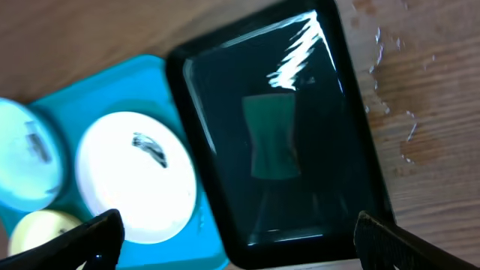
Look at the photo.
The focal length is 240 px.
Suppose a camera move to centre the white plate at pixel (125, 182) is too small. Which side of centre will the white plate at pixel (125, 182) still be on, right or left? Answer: Left.
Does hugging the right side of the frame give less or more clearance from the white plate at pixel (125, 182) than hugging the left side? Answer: More.
